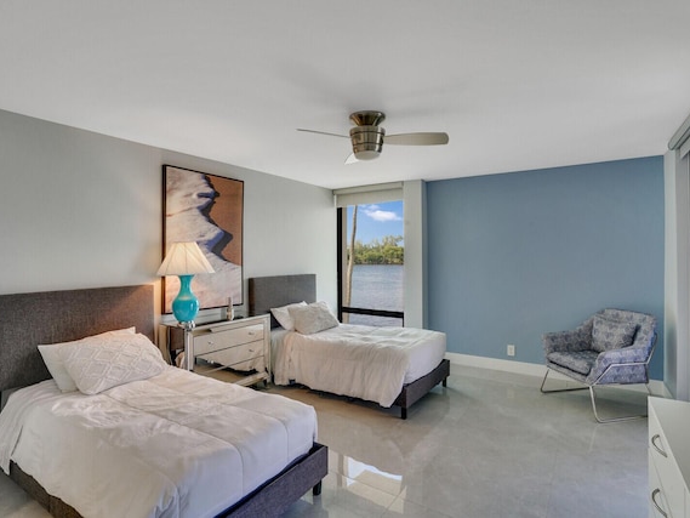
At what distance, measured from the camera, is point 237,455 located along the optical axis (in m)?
1.75

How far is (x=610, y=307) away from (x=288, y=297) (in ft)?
11.9

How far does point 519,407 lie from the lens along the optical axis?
3.50 metres

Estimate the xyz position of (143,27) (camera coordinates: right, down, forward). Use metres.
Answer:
(-0.87, -1.00, 1.64)

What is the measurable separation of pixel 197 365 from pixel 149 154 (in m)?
1.95

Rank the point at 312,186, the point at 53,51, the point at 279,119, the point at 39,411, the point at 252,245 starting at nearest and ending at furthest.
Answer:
the point at 53,51 → the point at 39,411 → the point at 279,119 → the point at 252,245 → the point at 312,186

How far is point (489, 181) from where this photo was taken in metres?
4.66

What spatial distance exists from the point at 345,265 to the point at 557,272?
2889mm

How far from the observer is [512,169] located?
4342mm

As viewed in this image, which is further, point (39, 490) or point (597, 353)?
point (597, 353)

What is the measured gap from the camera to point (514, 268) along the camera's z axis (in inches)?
178

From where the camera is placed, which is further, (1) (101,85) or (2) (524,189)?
(2) (524,189)

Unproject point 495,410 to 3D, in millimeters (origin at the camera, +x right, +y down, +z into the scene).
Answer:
(1378, 1388, 3422)

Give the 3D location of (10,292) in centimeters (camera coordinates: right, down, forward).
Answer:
(-226, 23, 259)

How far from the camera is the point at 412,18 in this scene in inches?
62.4

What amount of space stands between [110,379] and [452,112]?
2.91 metres

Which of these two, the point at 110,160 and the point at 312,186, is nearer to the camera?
the point at 110,160

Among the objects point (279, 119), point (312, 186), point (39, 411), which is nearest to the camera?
point (39, 411)

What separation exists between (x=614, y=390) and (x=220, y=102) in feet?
15.0

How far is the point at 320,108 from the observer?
2.52 m

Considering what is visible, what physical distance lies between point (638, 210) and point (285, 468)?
4.12 m

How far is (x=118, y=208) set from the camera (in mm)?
3174

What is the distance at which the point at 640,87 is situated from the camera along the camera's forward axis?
2.22 meters
